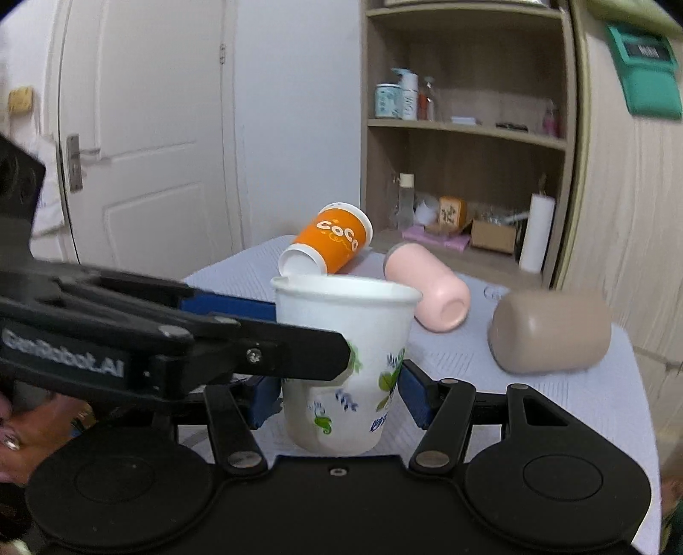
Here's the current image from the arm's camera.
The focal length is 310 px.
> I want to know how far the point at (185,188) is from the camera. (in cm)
about 117.3 cm
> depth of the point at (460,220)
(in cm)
about 81.2 cm
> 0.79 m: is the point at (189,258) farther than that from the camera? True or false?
true
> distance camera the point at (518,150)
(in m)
about 0.700 m
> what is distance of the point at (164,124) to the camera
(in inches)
about 38.5 in
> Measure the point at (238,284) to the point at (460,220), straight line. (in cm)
about 65.4 cm
